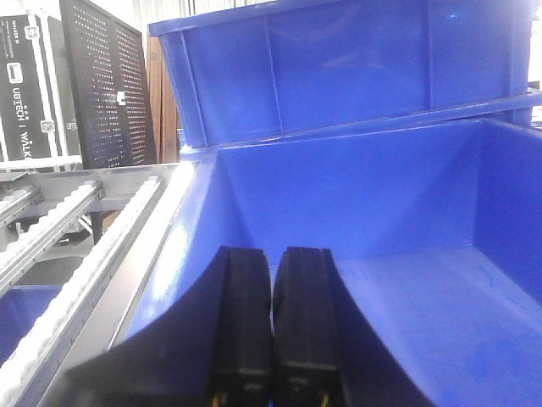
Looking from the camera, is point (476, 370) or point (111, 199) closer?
point (476, 370)

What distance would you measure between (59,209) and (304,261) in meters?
0.881

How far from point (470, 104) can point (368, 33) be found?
15.1 cm

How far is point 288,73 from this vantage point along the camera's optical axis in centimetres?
49.7

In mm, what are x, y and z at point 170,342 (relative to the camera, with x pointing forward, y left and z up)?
(75, 16, -28)

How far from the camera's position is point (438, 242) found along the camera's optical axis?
1.772 ft

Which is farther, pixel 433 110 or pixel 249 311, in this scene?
pixel 433 110

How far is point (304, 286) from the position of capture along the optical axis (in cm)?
9.8

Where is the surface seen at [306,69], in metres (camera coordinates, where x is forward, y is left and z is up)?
(0.497, -0.055, 0.137)

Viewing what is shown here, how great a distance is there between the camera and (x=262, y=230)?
52.2 cm

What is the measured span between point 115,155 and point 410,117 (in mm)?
1554

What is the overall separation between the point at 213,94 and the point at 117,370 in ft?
1.504

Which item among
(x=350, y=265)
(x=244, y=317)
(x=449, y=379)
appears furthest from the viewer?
(x=350, y=265)

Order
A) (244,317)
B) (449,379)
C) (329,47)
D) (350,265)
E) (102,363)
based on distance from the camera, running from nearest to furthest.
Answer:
(102,363), (244,317), (449,379), (329,47), (350,265)

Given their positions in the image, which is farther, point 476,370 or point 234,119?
point 234,119

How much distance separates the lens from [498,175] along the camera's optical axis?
0.474 meters

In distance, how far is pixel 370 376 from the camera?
7.0 centimetres

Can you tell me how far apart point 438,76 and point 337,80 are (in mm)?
123

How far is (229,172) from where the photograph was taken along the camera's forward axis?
49.5cm

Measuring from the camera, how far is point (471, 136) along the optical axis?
1.640 feet

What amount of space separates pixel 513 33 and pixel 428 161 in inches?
7.08

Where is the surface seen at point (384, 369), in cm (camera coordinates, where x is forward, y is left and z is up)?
(7.3, -2.1, -3.2)

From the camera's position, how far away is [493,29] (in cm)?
49.7
